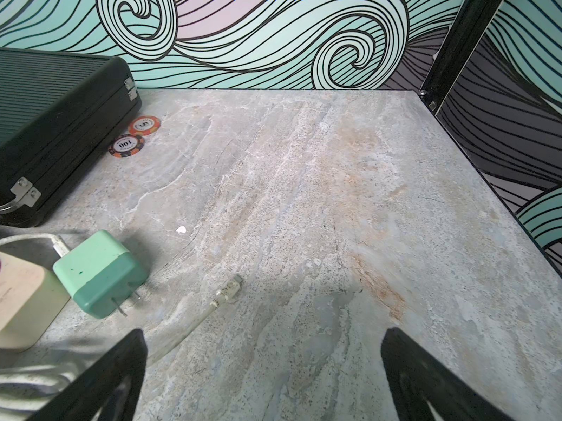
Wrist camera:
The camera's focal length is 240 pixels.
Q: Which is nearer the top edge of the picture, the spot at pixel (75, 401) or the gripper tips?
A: the gripper tips
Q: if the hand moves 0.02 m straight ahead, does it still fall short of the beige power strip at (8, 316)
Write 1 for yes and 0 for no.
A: 1
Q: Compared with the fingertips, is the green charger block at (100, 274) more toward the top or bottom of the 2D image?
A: top
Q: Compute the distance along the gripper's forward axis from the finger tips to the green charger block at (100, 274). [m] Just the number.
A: 0.065
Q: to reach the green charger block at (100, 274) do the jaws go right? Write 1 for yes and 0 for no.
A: 0
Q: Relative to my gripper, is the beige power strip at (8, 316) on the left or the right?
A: left
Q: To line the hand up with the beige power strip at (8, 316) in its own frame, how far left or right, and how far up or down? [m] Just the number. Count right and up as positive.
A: [-0.158, -0.035]
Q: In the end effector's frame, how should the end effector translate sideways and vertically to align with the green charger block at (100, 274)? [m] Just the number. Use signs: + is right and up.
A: [-0.112, -0.024]
